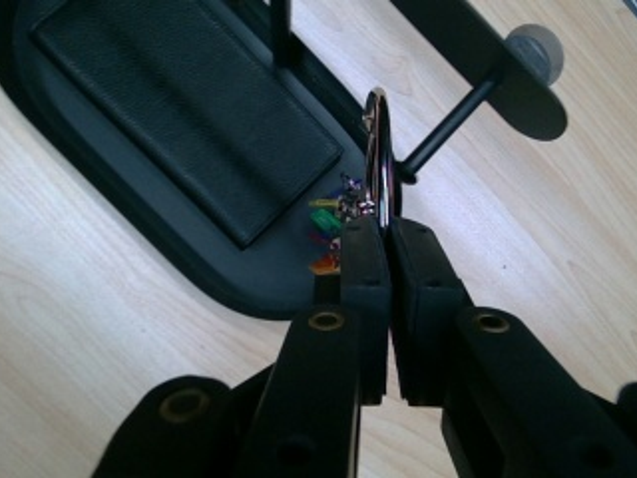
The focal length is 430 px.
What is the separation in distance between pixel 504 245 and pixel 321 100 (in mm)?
171

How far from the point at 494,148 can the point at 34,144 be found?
0.32m

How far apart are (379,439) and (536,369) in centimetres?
28.1

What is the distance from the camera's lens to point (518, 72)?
6.01 inches

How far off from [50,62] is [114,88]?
0.133ft

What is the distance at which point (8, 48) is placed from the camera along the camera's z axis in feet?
0.95

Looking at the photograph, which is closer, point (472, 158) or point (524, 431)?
point (524, 431)

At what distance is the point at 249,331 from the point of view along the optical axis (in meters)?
0.30

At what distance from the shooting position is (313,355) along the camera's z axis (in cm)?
6.4

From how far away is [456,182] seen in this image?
0.31 m

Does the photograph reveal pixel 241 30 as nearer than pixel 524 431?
No

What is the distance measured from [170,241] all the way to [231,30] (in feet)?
0.49

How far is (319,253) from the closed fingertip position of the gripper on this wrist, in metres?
0.19

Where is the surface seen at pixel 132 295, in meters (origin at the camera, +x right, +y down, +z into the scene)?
(-0.125, 0.038, 0.300)

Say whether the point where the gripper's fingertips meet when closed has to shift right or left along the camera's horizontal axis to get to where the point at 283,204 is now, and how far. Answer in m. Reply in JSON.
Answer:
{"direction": "left", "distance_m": 0.040}

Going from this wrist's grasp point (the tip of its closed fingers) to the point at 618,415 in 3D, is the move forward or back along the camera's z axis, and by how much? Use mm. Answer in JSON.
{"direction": "back", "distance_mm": 57}

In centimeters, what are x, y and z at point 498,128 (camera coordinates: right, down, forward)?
(13.5, -8.2, 31.4)

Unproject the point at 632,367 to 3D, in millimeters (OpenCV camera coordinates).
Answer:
(247, 101, 322)

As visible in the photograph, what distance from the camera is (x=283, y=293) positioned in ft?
1.00

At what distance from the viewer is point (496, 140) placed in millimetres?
314

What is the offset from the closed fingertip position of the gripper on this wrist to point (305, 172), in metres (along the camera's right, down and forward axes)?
(-0.025, -0.053, 0.193)

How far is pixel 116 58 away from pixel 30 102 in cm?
6.1

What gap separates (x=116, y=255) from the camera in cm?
29.9

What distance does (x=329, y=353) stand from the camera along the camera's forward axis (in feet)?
0.21
